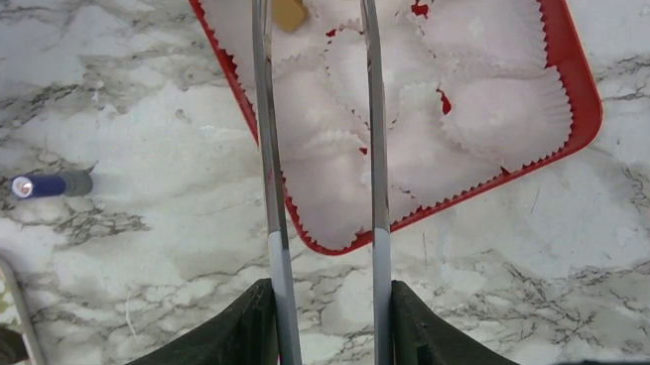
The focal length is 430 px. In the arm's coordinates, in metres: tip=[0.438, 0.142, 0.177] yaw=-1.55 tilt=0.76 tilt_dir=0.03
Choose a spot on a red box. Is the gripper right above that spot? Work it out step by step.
Red box: pixel (577, 92)
Spot straight below the gripper: (344, 245)
Offset right in the image ≈ 0.138 m
Offset up in the image ≈ 0.088 m
Image right, in the arm's axes = (cos(yaw), sin(yaw)) = (cos(-1.55), sin(-1.55)) = (0.021, -1.000)
Image up, in the arm's axes = (-sin(yaw), cos(yaw)) = (1.000, 0.021)
Move = offset right × image right + offset up × image up = 0.138 × (0.021, -1.000) + 0.088 × (1.000, 0.021) = (0.091, -0.136) m
New position = tip + move = (0.438, 0.142) + (0.091, -0.136) = (0.529, 0.006) m
Length of the move = √(0.091² + (-0.136)²) = 0.164 m
Lined up (within 0.02 m)? 0.164 ≥ 0.02, so no
